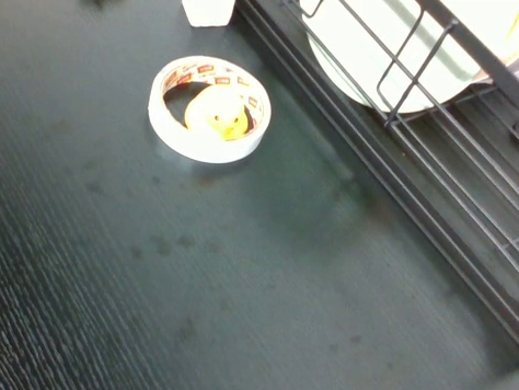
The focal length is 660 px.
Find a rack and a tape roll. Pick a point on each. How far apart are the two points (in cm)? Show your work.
Rack: at (447, 159), depth ≈ 55.3 cm
Tape roll: at (206, 69), depth ≈ 53.0 cm
Offset in the image plane ≈ 21.1 cm
Depth offset = 55.3 - 53.0 = 2.3 cm
Distance = √(offset in the image plane² + depth offset²) = √(21.1² + 2.3²) = 21.2 cm
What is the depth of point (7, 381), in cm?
38.2
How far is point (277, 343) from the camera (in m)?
0.436
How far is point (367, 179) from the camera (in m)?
0.529
